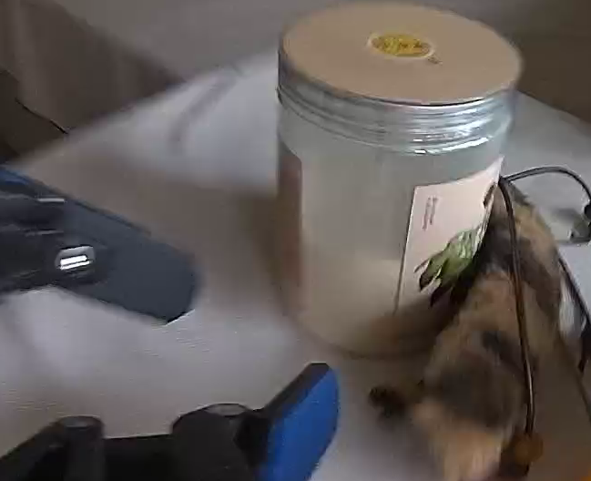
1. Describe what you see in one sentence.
A big lidded jar with a picture label stands on a pale surface beside a mottled tan and black furry-looking object and some thin dark cables, with dark gripper fingers reaching in from the left.
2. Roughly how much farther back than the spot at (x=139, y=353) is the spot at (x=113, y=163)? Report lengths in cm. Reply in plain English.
Depth difference is 8.8 centimetres.
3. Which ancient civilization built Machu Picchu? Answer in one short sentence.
The Inca built Machu Picchu.
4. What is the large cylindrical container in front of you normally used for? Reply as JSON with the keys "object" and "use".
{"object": "jar", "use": "storing things"}
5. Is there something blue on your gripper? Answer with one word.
Yes
